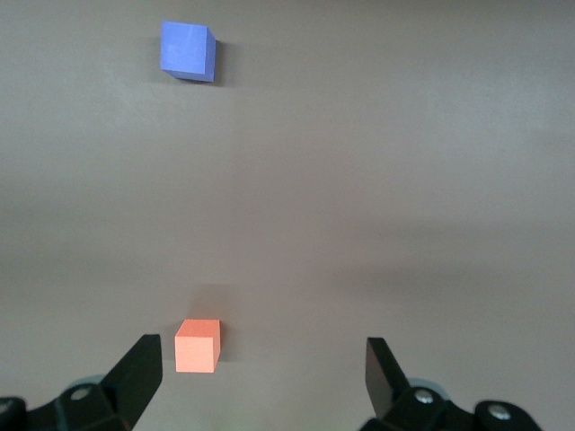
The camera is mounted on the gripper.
**Question:** I'd like the distance from the camera to point (113, 252). Use inches.
**Answer:** Around 22.5 in.

**Question:** Compute the depth of point (143, 200) in camera coordinates. Use inches.
**Answer:** Around 21.8 in.

**Question:** Which is farther away in this picture, point (520, 285) or point (354, 37)?
**Answer:** Probably point (520, 285).

**Question:** does point (218, 228) exceed 50 in in distance from the camera
(yes/no)
**Answer:** No

**Question:** I want to know how far point (143, 200) is from point (520, 285). Use inches.
**Answer:** Roughly 25.7 in.

**Question:** distance from camera to point (68, 367)? Use inches.
**Answer:** Looks like 24.0 in.

**Question:** I want to know how far point (452, 116) is from the camera. Use inches.
**Answer:** That's 21.2 in.

